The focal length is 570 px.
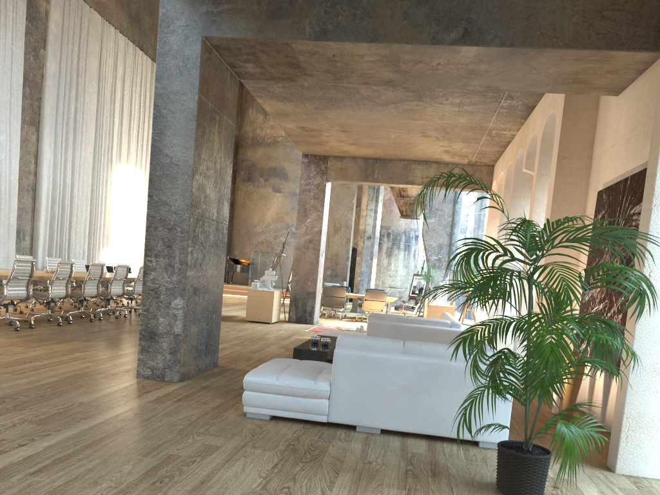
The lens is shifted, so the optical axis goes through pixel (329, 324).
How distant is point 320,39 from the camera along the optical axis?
5103 millimetres

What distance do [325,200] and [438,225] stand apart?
701 cm

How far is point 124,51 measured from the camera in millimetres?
19532

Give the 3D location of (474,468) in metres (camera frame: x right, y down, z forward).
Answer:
(0.95, 0.95, 3.72)

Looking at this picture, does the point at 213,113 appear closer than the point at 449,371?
No

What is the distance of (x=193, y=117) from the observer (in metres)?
5.32

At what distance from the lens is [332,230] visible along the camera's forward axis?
19855mm

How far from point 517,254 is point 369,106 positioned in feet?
11.4

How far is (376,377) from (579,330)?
159 cm

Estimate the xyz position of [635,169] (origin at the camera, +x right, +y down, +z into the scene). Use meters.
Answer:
(2.76, -1.40, 5.12)

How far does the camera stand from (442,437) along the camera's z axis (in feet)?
14.4

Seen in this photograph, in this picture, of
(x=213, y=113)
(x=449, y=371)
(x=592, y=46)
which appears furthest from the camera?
(x=213, y=113)

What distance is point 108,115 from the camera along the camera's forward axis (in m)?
18.9

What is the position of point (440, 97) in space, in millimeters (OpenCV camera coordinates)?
(1583, -3253, 8113)

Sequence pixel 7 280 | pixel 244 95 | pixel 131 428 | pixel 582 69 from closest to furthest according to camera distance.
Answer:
pixel 131 428, pixel 582 69, pixel 7 280, pixel 244 95

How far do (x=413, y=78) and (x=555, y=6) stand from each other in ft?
4.89

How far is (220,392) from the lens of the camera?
5.25 metres

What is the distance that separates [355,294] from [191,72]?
424 inches

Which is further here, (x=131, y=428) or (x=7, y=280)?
(x=7, y=280)

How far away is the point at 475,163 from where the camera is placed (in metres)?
12.2

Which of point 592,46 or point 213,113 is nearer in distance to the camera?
point 592,46

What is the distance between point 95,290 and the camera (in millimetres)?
10070

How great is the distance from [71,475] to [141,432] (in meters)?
0.84
